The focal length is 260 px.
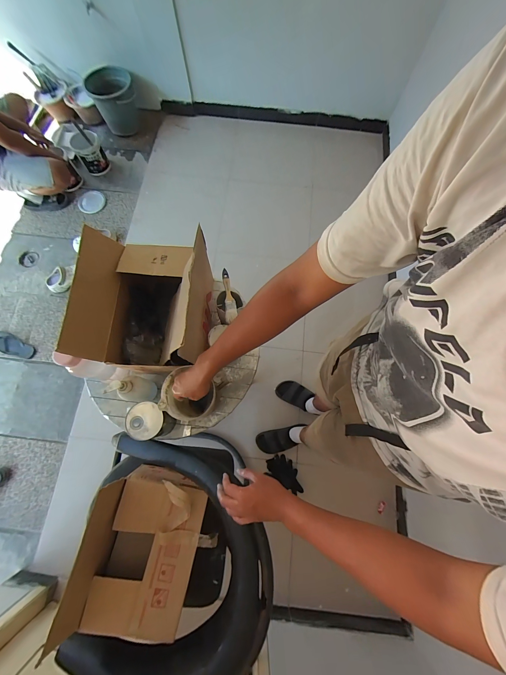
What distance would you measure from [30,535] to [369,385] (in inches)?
70.89

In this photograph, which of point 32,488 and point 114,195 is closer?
point 32,488

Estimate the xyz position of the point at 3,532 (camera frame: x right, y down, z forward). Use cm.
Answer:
(-125.4, 98.2, 131.0)

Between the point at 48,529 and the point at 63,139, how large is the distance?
246.7 centimetres

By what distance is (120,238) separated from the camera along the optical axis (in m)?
1.80

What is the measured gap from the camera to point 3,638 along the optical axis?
964mm

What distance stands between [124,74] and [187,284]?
95.14 inches

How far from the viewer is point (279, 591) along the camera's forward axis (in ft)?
4.03

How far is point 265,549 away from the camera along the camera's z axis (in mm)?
685

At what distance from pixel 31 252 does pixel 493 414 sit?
2.38 m

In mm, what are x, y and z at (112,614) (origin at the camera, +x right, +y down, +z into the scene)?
(-365, 720, 677)

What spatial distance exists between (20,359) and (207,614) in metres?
1.60

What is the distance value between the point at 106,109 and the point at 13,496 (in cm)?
248.8

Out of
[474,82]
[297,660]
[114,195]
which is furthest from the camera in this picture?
[114,195]

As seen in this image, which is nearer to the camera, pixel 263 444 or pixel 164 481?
pixel 164 481

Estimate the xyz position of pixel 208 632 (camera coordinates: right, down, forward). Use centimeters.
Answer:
(-11.5, 76.3, 67.3)

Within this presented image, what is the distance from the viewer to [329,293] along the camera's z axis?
39.2 cm

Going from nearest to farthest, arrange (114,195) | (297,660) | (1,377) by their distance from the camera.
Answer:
(297,660)
(1,377)
(114,195)

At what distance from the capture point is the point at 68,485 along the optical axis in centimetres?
136.3

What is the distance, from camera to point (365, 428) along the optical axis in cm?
53.2

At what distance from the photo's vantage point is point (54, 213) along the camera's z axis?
72.99 inches

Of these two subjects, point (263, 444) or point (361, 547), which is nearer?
point (361, 547)

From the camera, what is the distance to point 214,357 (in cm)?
51.3
